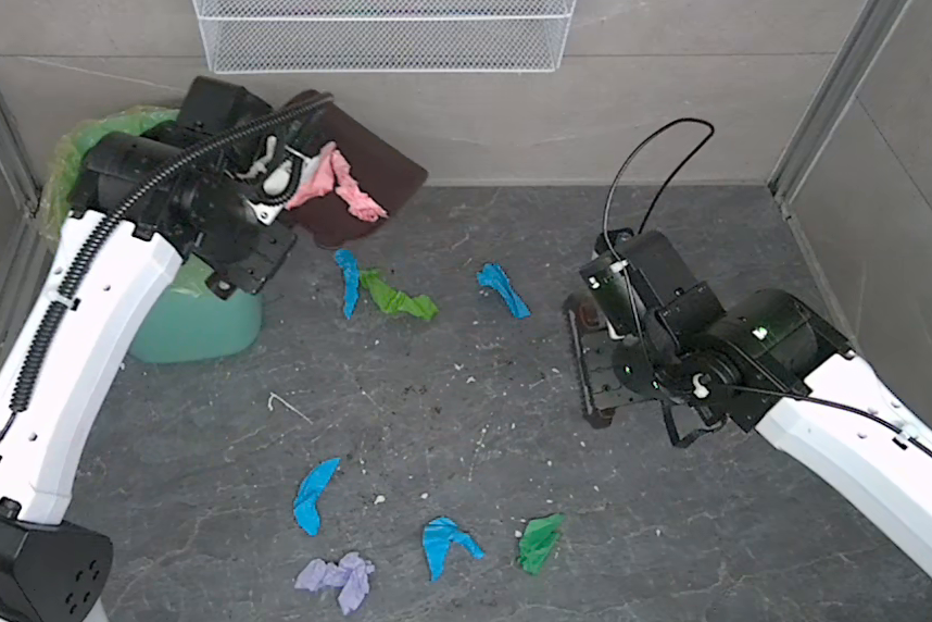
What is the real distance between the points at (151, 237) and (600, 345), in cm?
39.1
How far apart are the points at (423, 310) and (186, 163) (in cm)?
62.4
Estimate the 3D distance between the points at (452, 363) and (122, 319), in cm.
62.2
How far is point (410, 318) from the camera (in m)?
1.069
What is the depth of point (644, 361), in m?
0.590
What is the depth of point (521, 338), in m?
1.062
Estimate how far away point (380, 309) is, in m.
1.082
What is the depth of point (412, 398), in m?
1.003
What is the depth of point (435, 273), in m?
1.132
